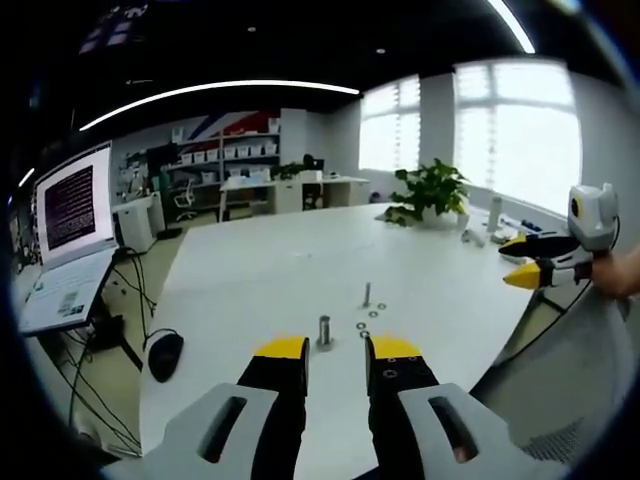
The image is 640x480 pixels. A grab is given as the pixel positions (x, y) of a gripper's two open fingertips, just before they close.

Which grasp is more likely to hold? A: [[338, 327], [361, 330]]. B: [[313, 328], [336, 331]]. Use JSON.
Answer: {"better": "B", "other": "misses"}

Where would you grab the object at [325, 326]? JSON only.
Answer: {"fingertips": [[313, 331], [335, 331]]}

